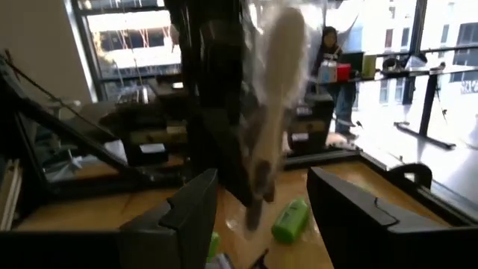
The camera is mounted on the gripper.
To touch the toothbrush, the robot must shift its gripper 0.4 cm right, 5.1 cm up and 0.8 cm back.
